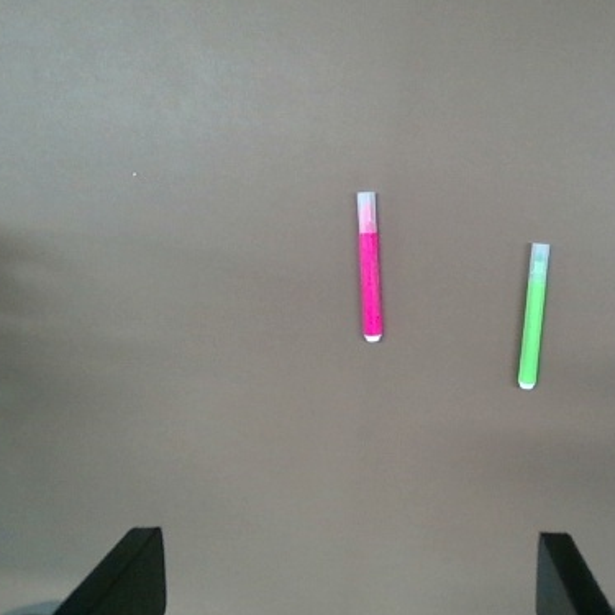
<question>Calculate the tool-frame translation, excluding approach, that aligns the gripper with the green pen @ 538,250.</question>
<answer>right 0.136 m, then up 0.073 m</answer>
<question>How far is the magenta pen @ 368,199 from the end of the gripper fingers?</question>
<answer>approximately 0.416 m</answer>
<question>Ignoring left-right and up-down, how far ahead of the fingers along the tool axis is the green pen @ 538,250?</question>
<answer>approximately 0.401 m</answer>
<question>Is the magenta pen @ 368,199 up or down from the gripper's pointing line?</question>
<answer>up</answer>
